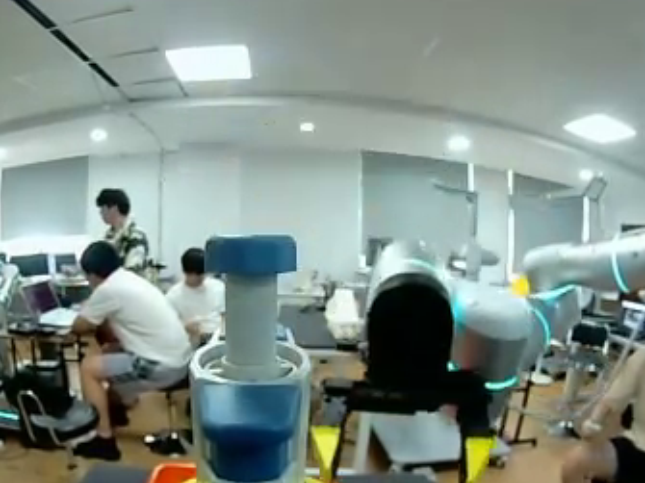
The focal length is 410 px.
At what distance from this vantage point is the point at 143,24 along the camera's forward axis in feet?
7.11

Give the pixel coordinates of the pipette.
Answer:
(249,445)

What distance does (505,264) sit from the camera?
5.95 m

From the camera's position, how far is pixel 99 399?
2011 millimetres

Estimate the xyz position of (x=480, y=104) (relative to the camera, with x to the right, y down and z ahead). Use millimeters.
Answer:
(1562, -1380, 3652)

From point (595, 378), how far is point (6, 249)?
804.7 cm

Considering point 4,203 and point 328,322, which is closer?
point 328,322

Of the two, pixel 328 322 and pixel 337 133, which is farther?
pixel 337 133

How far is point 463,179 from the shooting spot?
5867 mm

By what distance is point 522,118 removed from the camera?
3785 millimetres

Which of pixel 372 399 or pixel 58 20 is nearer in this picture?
pixel 372 399

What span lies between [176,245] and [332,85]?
9.751ft

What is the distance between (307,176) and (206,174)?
131.4 centimetres

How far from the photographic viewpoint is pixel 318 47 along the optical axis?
276.2cm

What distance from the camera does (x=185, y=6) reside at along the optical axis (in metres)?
2.07

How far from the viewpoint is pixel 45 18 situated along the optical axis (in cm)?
177.1

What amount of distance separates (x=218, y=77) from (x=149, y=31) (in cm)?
87.8

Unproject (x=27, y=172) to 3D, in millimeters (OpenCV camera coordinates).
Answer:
(-4239, -1279, 4901)
